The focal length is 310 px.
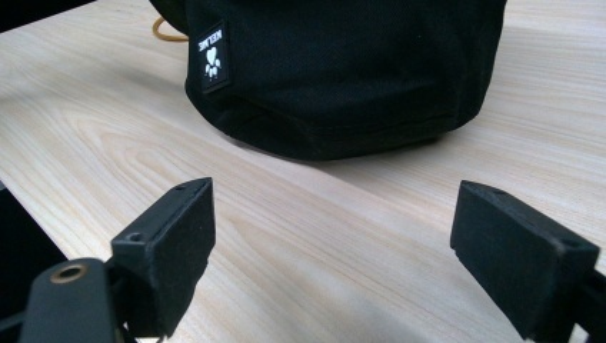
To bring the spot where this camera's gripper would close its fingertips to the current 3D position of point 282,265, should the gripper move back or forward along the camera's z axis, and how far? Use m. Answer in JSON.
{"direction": "forward", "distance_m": 0.036}

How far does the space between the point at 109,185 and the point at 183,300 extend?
16.5 cm

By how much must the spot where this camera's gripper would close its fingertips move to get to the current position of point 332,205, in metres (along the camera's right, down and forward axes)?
(0.007, 0.012, 0.057)

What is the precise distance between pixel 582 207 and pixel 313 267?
13.3 cm

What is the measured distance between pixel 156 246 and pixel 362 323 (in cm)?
9.4

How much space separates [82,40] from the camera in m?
0.434

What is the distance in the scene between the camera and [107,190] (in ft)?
0.662

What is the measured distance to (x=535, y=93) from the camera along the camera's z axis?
0.215 meters

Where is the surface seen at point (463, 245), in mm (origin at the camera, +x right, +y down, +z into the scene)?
(48, 22, 91)

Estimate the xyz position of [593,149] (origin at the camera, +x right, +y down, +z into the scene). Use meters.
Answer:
(0.163, -0.012, 0.173)

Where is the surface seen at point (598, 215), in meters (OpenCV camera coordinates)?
(0.139, 0.021, 0.145)

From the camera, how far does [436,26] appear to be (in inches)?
5.28

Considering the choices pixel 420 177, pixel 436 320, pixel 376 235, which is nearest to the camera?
pixel 436 320

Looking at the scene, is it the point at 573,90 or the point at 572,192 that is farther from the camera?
the point at 573,90

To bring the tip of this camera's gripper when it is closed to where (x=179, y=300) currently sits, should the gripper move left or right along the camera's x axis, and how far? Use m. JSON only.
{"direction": "left", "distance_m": 0.038}

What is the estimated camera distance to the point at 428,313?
12.5cm

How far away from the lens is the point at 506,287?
0.246 feet

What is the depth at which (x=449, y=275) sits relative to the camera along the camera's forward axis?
0.440 feet

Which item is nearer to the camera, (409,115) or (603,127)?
(409,115)

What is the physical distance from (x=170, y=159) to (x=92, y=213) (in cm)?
5.8

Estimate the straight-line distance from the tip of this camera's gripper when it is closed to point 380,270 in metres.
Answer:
0.054

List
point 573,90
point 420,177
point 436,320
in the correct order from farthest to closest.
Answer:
point 573,90, point 420,177, point 436,320

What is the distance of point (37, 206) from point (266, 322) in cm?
17.7

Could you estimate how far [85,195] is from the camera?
202 millimetres

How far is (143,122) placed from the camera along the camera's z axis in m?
0.256

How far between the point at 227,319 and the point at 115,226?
9.5cm

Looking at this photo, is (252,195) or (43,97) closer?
(252,195)
